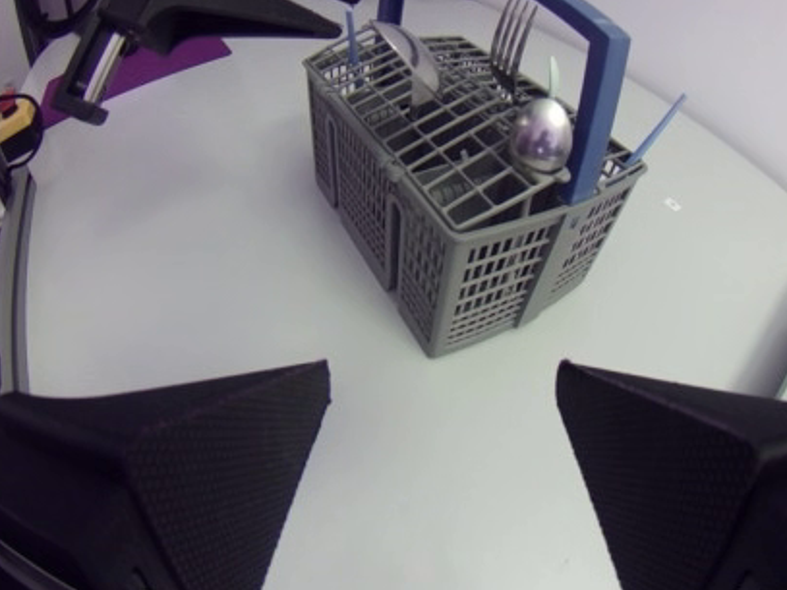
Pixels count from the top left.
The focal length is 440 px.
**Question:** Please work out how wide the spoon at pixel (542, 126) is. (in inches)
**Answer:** 1.1 in

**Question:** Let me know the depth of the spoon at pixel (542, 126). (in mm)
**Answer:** 185 mm

